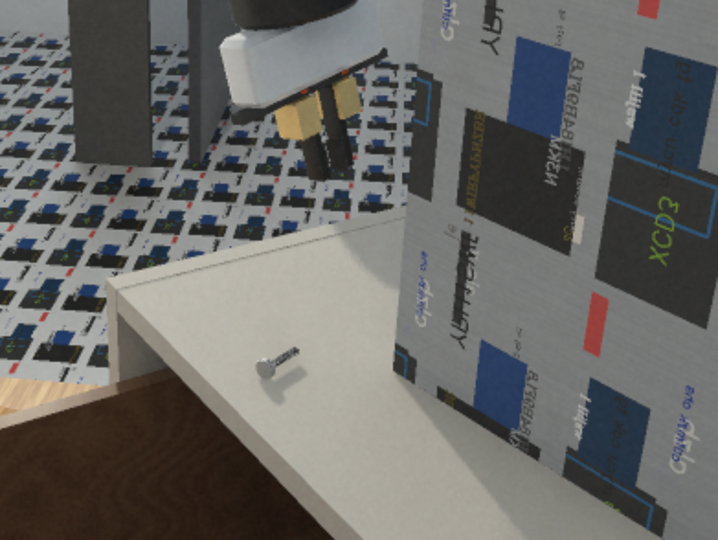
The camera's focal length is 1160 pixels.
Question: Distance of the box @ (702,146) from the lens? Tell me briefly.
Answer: Looks like 301 millimeters.

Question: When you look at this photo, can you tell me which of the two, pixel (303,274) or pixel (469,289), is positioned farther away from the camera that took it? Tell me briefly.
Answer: Pixel (303,274) is the farther one.

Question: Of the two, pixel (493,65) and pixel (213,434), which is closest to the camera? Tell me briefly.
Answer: Pixel (493,65).

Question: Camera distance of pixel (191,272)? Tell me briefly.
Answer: Pixel (191,272) sits about 479 millimeters away.

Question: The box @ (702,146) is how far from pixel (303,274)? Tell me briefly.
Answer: About 215 millimeters, straight-line.

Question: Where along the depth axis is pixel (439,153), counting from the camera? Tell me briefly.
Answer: Roughly 371 millimeters from the viewpoint.

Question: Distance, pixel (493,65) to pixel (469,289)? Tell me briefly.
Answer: Best guess: 75 millimeters.

